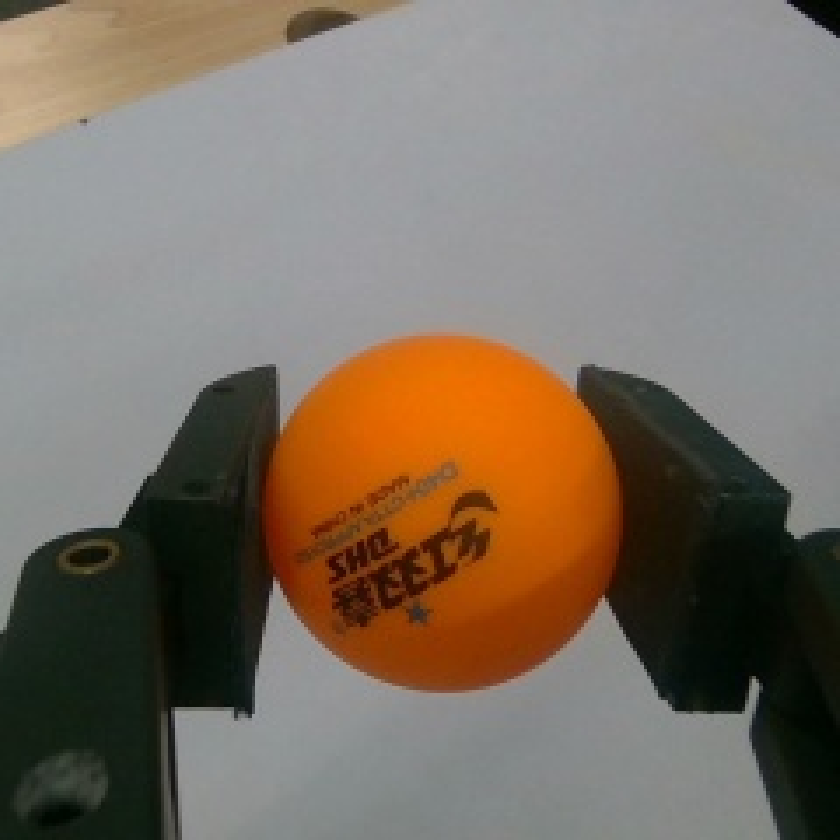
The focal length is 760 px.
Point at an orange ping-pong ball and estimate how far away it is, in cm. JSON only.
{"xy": [442, 512], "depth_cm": 7.9}
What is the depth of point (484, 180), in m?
0.333
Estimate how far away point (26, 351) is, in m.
0.259
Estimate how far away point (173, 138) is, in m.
0.317
